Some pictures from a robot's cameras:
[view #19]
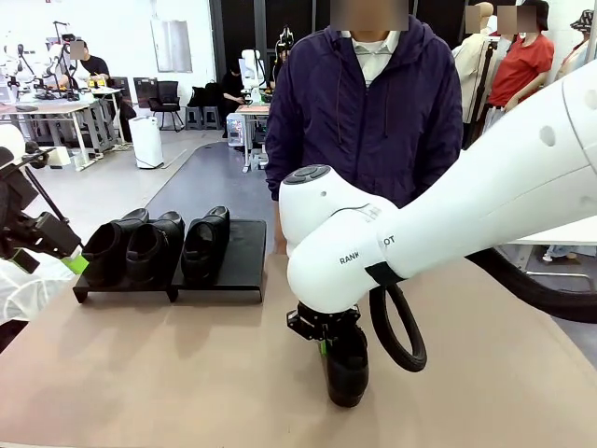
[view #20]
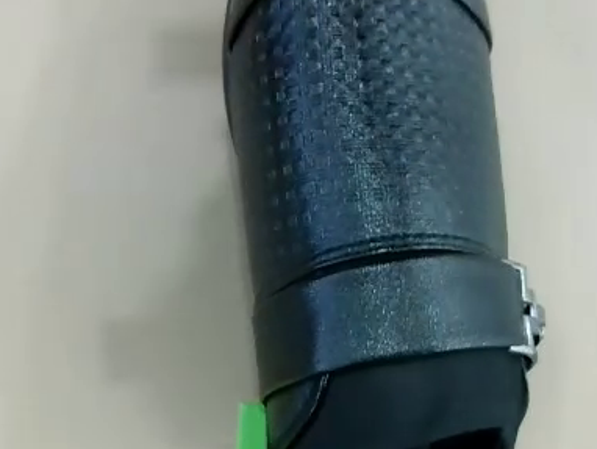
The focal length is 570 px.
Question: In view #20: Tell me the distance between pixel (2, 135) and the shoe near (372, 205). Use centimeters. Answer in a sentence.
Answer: The distance from pixel (2, 135) to the shoe near (372, 205) is 14.4 centimeters.

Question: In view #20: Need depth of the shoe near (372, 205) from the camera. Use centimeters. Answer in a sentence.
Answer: From the lens, the shoe near (372, 205) is about 11.4 centimeters away.

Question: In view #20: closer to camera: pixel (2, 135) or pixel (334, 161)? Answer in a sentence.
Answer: In the comparison between pixel (2, 135) and pixel (334, 161), the closer to the camera is pixel (334, 161).

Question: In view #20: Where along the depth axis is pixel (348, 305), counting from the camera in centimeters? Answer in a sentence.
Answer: From where the picture was taken, pixel (348, 305) is about 11.0 centimeters away.

